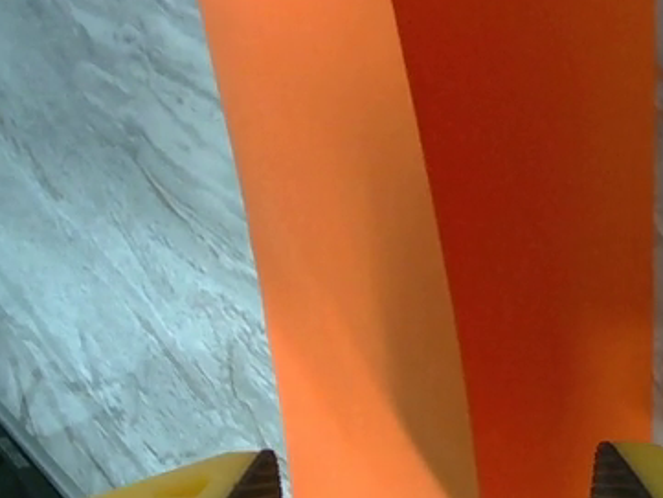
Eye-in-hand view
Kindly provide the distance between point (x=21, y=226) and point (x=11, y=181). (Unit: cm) 2.1 centimetres.
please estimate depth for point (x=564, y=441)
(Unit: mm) 94 millimetres.
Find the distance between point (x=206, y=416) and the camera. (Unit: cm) 23.0 centimetres.
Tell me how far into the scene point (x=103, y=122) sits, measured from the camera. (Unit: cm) 22.5 centimetres.
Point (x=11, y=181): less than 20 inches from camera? Yes.
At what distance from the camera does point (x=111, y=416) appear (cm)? 31.0 centimetres.
